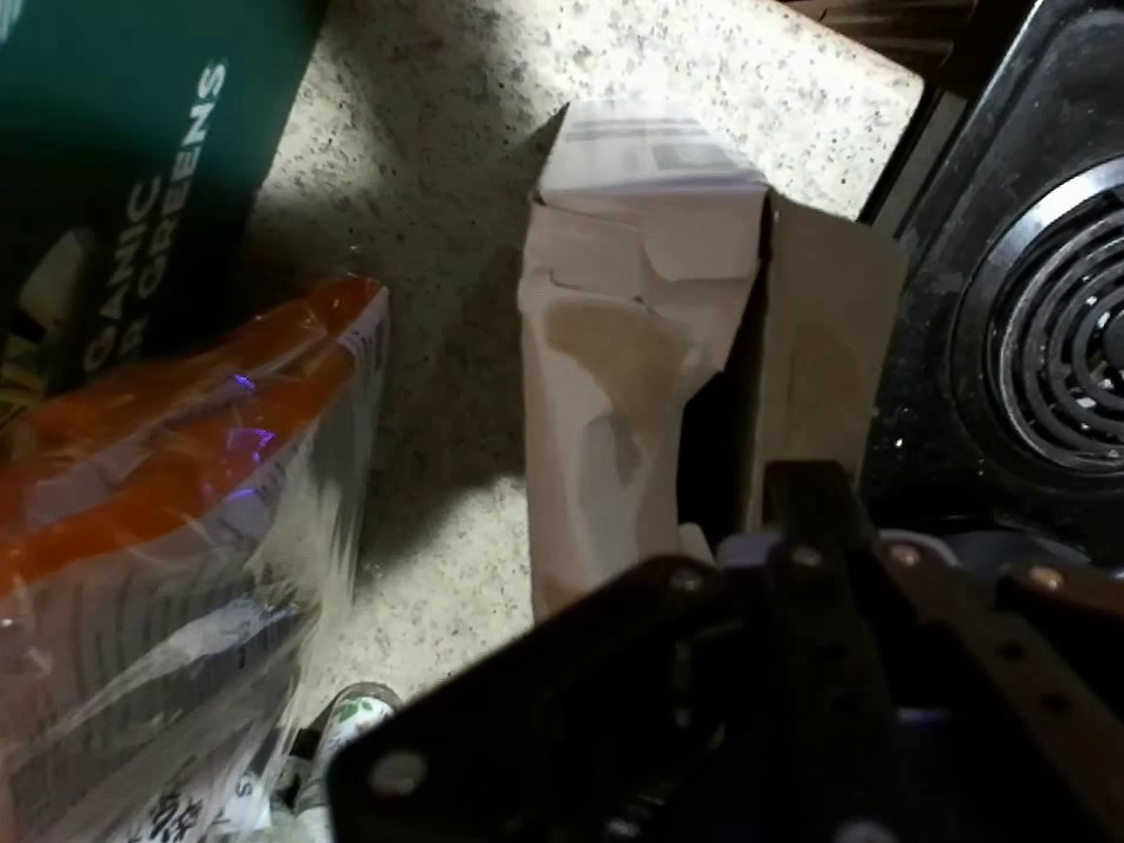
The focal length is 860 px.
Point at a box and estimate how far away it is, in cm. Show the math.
Location: (662, 224)
Edge pixels: (524, 361), (886, 344)
Apparent span = √((886 − 524)² + (361 − 344)²) = 362 px
Actual span ≈ 8.9 cm
Depth = focal length × actual span ÷ apparent span = 860 × 8.9 ÷ 362 = 21.1 cm
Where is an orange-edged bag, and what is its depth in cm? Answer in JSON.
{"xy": [125, 575], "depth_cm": 26.8}
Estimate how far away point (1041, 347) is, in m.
0.46
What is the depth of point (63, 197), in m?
0.26
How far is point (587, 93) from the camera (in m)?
0.44
